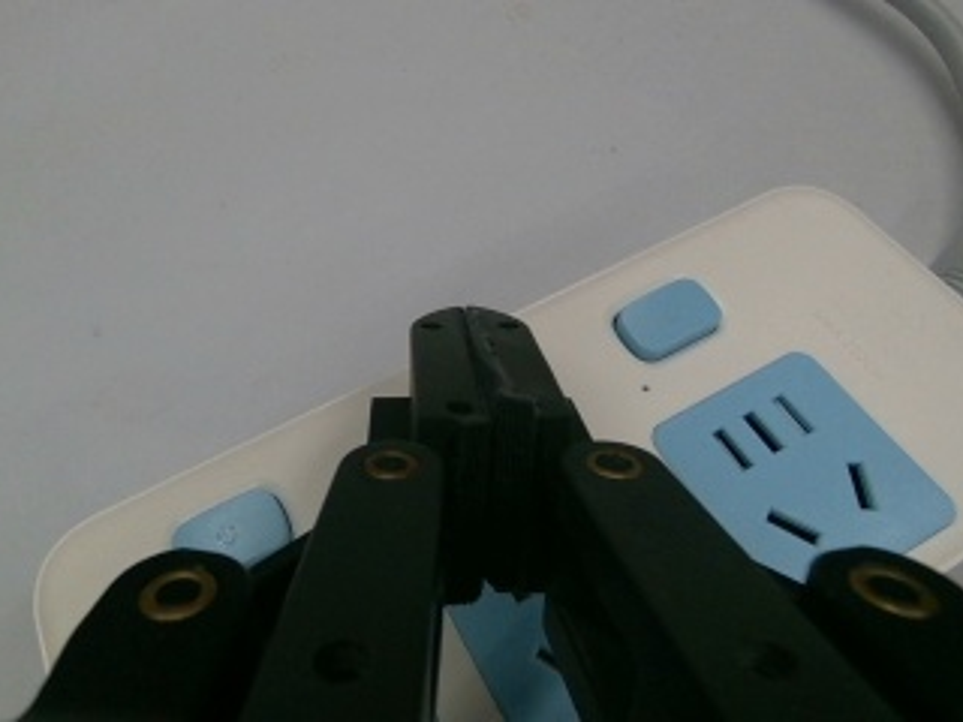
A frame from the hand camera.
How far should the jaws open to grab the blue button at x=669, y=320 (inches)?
0.4 in or so.
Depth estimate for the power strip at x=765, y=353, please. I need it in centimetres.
Maybe 11.4 cm.
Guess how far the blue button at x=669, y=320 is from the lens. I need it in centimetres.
The camera is 11.7 cm from the blue button at x=669, y=320.
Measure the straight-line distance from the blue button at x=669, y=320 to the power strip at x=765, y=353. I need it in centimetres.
That's roughly 1.7 cm.
